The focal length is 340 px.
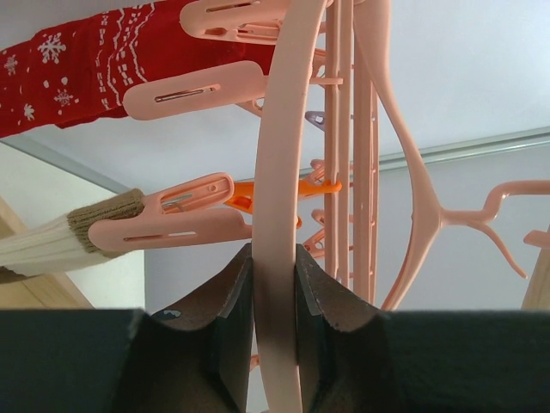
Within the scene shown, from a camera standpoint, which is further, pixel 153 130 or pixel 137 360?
pixel 153 130

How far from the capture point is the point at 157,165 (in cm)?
62.2

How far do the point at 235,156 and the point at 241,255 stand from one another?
53.9cm

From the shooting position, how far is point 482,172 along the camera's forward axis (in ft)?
2.278

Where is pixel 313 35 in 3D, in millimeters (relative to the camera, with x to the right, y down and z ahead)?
(14, -66, 126)

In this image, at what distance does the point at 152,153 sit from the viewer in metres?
0.572

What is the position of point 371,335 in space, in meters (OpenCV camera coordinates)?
(0.009, 0.012, 0.032)

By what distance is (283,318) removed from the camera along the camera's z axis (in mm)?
117

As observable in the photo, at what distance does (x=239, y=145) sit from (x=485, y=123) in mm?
474

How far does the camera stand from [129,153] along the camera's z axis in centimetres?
55.7

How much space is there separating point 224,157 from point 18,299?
38.4 cm

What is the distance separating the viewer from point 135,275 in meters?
0.680

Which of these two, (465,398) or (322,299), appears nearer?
(465,398)

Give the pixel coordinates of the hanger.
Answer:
[279,172]

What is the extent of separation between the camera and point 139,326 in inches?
1.31

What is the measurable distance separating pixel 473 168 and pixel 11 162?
0.801 meters

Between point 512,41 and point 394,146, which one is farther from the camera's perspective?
point 394,146

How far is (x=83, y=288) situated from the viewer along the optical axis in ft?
1.706

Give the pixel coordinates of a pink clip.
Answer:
(164, 231)
